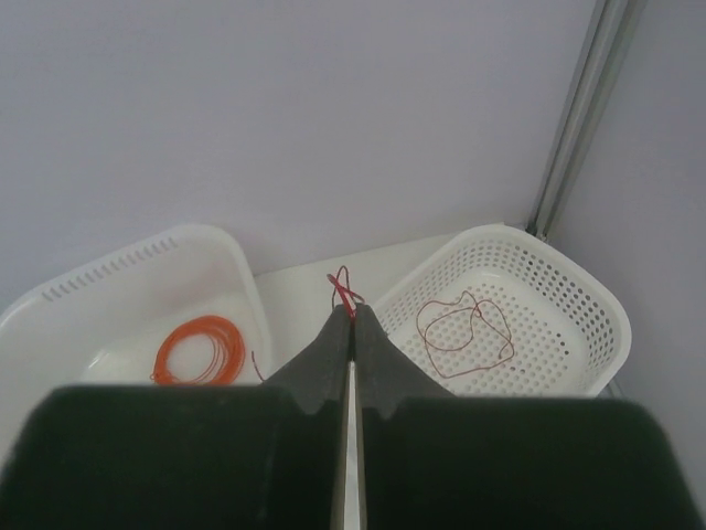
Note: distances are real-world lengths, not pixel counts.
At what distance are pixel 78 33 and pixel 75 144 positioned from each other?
0.125 metres

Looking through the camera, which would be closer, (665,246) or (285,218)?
(665,246)

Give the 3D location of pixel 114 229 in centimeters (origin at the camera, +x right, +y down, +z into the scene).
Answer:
(-32.3, -4.5, 55.7)

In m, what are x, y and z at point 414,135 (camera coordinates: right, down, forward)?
(0.065, -0.154, 0.516)

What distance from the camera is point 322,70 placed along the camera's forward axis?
16.80 inches

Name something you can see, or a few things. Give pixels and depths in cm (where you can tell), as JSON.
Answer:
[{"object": "white tub", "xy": [237, 266], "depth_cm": 54.2}, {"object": "thin dark red cable", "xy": [344, 285]}, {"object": "neat orange ring coil", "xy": [201, 348]}, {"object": "perforated white basket", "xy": [606, 304], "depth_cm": 49.9}]

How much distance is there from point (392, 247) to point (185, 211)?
1.044 feet

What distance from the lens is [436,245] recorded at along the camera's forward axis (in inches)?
27.30

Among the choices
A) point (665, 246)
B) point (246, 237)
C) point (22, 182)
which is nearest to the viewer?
point (665, 246)

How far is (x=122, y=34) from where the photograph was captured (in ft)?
1.204

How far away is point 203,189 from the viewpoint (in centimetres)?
52.9

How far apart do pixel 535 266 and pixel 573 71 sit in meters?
0.240

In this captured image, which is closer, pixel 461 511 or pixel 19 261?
pixel 461 511

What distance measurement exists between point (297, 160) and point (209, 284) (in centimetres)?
25.4

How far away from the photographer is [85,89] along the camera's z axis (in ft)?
1.312

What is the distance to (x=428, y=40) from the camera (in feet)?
1.376

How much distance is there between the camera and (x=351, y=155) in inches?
20.64

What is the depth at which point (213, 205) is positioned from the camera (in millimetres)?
555
